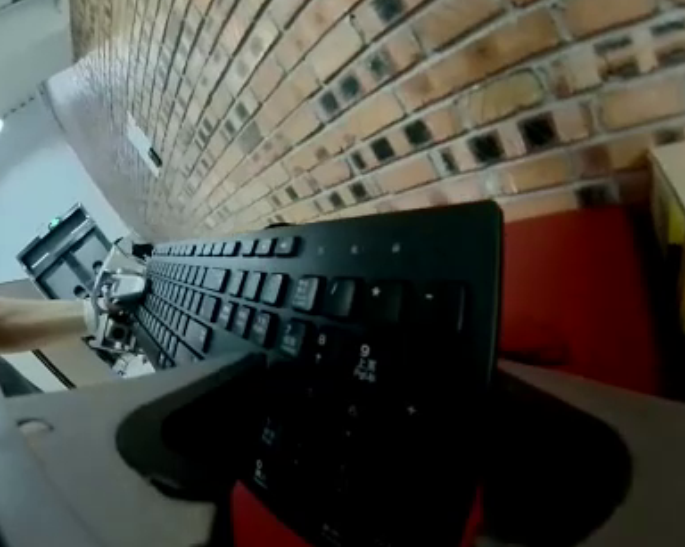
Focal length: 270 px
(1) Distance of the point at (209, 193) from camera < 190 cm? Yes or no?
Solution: yes
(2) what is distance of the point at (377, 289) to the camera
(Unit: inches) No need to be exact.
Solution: 4 in
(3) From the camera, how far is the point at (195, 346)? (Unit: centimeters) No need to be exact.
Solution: 16 cm
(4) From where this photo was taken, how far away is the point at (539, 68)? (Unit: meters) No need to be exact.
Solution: 0.21 m
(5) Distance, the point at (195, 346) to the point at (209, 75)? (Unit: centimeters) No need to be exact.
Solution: 69 cm
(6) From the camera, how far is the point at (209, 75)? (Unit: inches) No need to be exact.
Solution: 21 in
